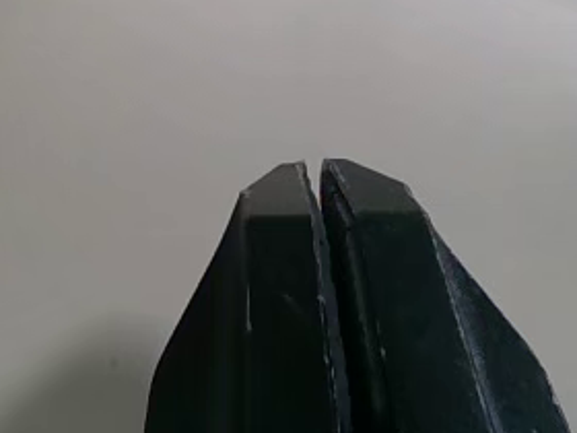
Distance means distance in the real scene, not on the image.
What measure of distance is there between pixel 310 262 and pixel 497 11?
6.28 inches

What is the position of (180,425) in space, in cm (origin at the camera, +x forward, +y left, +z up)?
(6.6, 0.9, -1.6)

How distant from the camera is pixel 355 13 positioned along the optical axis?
0.200 meters

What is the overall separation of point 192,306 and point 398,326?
2.0cm

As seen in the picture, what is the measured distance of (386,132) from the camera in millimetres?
168

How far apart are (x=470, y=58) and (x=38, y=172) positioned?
0.106 meters

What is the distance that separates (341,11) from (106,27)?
0.193 ft

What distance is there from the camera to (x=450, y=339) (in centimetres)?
6.8

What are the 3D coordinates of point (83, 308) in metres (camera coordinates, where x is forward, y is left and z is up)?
(0.124, 0.031, -0.014)

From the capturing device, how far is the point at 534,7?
0.713 feet

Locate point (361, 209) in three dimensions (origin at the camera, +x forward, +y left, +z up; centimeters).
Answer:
(8.1, -0.7, 0.1)

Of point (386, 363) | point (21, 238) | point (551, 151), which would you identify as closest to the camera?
point (386, 363)

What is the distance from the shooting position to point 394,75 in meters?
0.183

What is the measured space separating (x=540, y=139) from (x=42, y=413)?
11.6 centimetres

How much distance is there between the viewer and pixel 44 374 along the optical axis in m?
0.115

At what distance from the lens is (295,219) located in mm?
79

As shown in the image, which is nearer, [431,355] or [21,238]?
[431,355]

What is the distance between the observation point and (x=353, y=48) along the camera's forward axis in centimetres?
18.8

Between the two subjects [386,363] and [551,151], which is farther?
[551,151]

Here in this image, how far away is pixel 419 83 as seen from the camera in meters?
0.182

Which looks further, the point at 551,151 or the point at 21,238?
the point at 551,151

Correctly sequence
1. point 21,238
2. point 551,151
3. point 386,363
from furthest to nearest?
point 551,151 → point 21,238 → point 386,363
